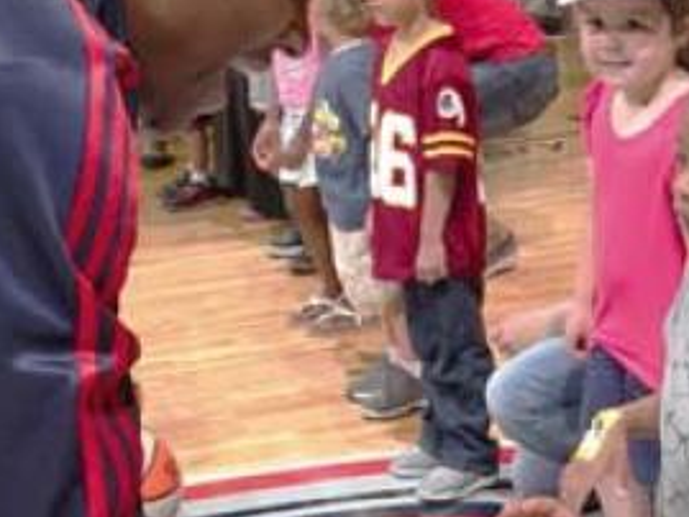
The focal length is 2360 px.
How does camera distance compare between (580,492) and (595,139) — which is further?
(595,139)

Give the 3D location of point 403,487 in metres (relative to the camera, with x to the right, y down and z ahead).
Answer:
(0.10, 0.39, 3.97)

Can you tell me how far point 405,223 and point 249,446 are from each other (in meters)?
0.57

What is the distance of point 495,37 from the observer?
4640mm

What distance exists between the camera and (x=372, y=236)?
13.1ft

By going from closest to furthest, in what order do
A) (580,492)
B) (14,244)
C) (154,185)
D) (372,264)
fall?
(14,244), (580,492), (372,264), (154,185)

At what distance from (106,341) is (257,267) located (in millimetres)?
4290

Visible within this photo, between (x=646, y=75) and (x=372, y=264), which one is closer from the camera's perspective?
(x=646, y=75)

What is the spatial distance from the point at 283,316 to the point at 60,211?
386 centimetres

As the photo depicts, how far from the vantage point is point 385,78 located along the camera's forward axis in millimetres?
3940

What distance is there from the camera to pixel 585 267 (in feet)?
11.2

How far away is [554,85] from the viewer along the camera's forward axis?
4969 millimetres

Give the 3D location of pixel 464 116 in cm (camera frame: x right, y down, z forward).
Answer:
(20, -23, 386)

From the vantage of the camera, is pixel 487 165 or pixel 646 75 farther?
pixel 487 165

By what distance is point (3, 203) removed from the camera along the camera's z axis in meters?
1.28

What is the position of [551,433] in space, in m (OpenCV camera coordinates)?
(0.30, 0.26, 3.43)

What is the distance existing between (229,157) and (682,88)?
345 centimetres

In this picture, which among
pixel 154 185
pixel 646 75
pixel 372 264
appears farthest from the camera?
pixel 154 185

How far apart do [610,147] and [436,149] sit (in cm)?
76

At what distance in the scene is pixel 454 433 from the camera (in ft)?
13.1

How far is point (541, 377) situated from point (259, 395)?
46.6 inches

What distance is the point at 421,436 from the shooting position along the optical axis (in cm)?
416

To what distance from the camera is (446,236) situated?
153 inches
